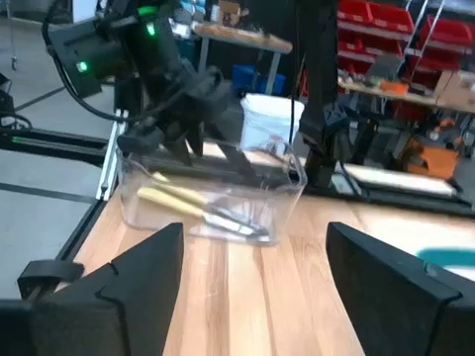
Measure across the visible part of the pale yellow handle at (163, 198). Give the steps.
Actual size ≈ 9.6 cm
Edges: (138, 189), (203, 214)
Size in the image = √((203 − 138)² + (214 − 189)²) = 70 px
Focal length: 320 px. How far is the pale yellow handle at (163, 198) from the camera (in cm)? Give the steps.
Distance from the camera = focal length × actual size ÷ size in the image = 320 × 9.6 ÷ 70 = 43.9 cm
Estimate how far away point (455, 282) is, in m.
0.07
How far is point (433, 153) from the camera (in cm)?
260.8
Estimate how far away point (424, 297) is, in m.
0.06
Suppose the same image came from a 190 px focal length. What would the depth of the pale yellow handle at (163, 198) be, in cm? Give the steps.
Distance from the camera = focal length × actual size ÷ size in the image = 190 × 9.6 ÷ 70 = 26.1 cm
